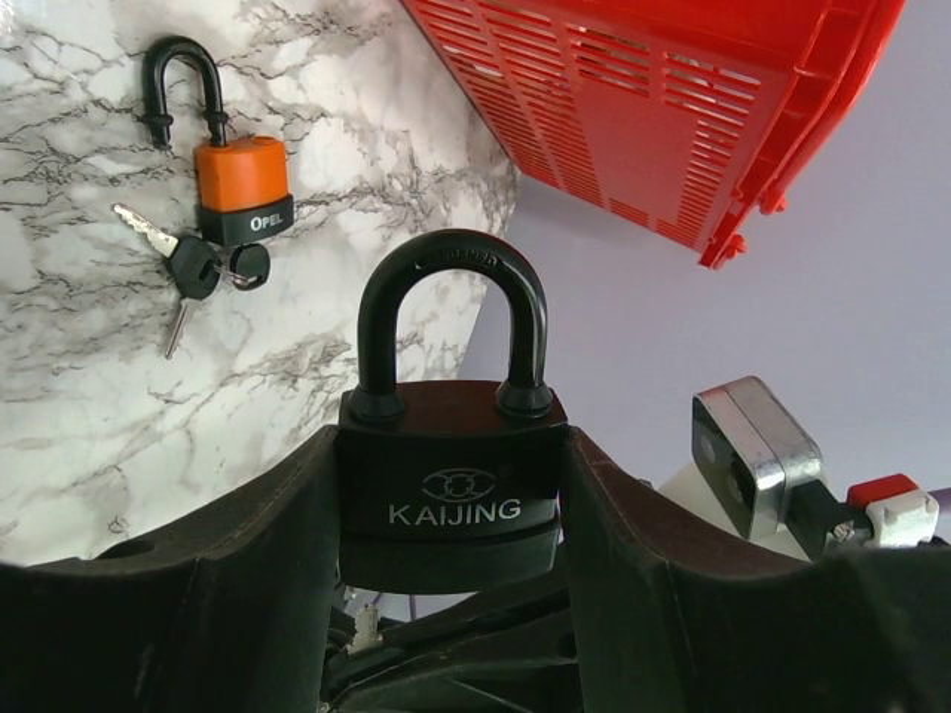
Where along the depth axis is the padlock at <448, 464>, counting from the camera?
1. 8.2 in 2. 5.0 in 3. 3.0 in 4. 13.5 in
2.
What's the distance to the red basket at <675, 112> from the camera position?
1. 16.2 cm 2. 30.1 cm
2.
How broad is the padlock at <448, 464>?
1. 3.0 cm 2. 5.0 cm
2.
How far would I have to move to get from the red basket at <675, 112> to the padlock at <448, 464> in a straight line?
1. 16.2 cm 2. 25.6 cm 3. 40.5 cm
2.
